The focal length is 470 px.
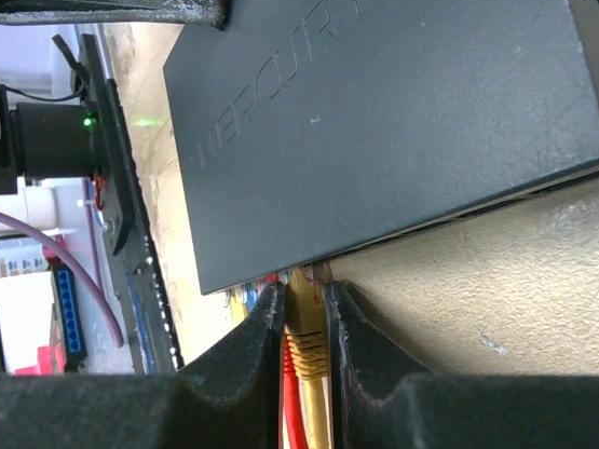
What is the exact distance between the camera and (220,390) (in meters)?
0.069

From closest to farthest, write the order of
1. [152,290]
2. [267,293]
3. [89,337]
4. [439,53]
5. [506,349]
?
[439,53] < [506,349] < [267,293] < [152,290] < [89,337]

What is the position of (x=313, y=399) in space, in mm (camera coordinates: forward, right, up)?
(145, 4, -55)

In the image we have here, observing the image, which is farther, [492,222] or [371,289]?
[371,289]

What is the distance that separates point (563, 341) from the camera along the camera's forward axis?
8.9 centimetres

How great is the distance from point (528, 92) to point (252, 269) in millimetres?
101

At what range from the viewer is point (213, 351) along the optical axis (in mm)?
89

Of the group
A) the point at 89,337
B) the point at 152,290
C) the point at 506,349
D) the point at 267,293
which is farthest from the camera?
the point at 89,337

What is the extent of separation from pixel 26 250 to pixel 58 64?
11.08 inches

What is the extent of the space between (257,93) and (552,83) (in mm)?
87

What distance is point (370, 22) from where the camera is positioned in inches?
3.67

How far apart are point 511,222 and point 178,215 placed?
22.2 cm

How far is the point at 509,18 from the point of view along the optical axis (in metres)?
0.068

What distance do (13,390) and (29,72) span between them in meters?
0.792

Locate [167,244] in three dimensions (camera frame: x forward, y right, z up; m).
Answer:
(0.313, -0.087, -0.013)

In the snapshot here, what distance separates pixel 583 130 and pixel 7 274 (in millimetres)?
812

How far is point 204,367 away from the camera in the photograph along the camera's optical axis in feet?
0.262

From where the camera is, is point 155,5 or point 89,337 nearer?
point 155,5

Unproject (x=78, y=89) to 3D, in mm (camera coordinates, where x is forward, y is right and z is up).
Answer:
(444, -206, 126)

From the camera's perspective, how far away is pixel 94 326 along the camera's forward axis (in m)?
0.578

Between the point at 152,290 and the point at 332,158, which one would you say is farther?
the point at 152,290

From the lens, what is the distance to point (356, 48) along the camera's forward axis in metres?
0.098

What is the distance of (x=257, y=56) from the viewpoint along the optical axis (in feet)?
0.437
